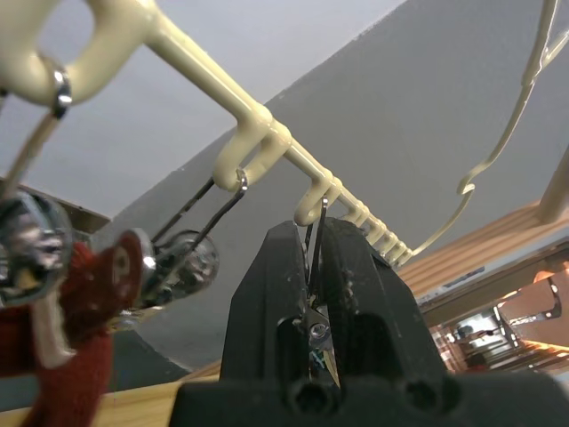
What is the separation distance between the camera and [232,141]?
111 millimetres

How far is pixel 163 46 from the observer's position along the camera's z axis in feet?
0.313

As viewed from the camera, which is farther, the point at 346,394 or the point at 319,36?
the point at 319,36

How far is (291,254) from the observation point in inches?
3.22

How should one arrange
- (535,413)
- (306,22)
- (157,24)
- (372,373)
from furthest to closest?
(306,22)
(157,24)
(372,373)
(535,413)

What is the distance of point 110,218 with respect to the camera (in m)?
1.083

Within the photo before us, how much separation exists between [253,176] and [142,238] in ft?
0.146

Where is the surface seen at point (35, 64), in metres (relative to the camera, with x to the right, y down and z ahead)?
(-0.060, -0.035, 0.084)

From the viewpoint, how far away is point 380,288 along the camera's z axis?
2.71 inches

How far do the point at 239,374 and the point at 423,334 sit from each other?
1.33 inches

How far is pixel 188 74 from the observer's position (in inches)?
3.95

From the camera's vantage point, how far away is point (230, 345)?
6.3 centimetres

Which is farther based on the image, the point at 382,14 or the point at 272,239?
the point at 382,14

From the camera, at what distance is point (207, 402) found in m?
0.048

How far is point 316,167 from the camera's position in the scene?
0.131 meters

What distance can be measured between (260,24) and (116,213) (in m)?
0.714

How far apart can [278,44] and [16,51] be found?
2.615 ft

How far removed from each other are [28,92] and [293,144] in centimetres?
8.1

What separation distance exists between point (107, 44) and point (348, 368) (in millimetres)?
96

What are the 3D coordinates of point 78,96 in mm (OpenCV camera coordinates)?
(-54, -30, 92)

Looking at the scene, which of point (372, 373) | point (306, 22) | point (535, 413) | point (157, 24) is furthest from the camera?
point (306, 22)

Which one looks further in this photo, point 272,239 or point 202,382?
point 272,239

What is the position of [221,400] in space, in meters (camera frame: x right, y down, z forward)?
(-0.009, 0.027, 0.048)
